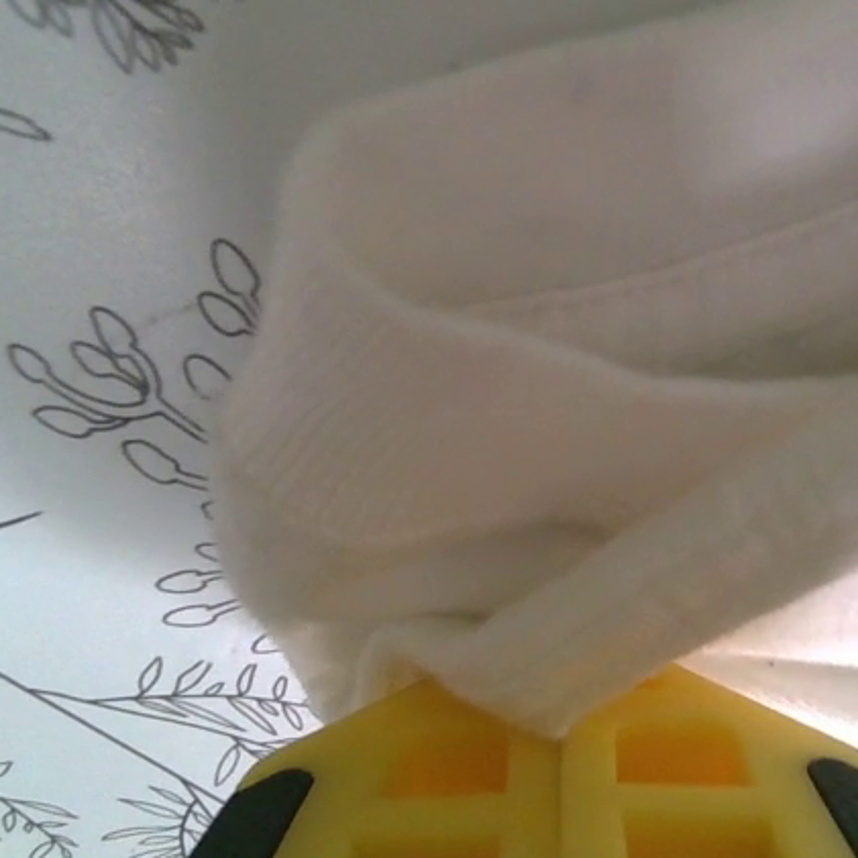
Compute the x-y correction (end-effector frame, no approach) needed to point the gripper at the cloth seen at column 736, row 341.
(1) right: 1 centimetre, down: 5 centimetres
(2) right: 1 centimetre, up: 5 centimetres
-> 2
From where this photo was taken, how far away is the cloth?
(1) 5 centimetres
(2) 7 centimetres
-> 2
